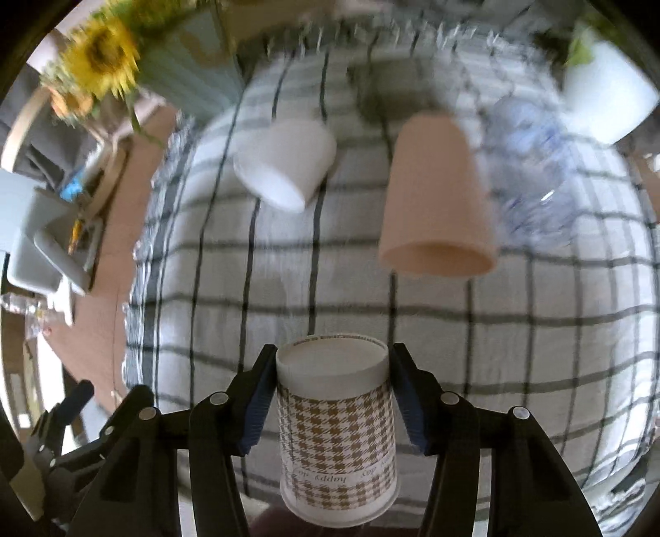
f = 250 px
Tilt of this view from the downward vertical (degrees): 20°
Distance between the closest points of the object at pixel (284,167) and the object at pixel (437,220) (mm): 50 millimeters
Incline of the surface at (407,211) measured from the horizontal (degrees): 35°
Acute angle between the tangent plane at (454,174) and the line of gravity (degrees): 81°
